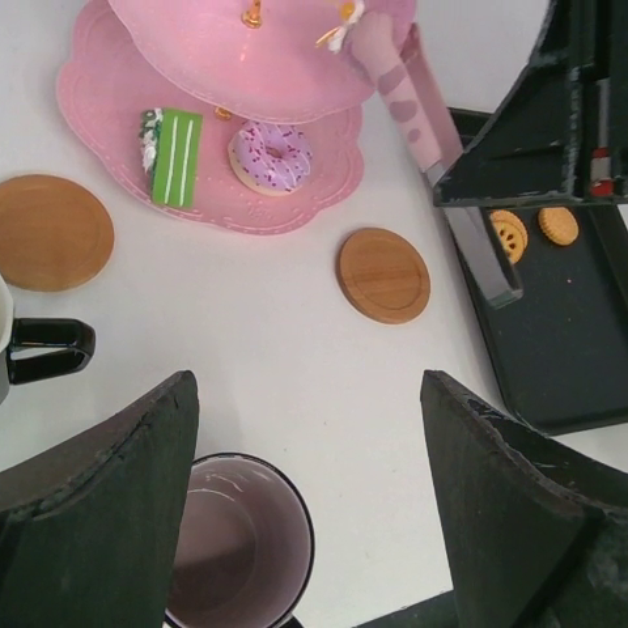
Which horizontal direction in the frame leads the brown coaster at (41,223) to the pink donut at (268,149)?

right

From the camera's view, to reach the green striped pastry at (172,127), which way must the brown coaster at (41,223) travel horizontally?

right

For grasp planning: is the width of the green striped pastry at (172,127) less than 7 centimeters?

Yes

Which way in the image, up or down, should the robot move the brown coaster at (41,223) to put it at the green striped pastry at (172,127)?

up

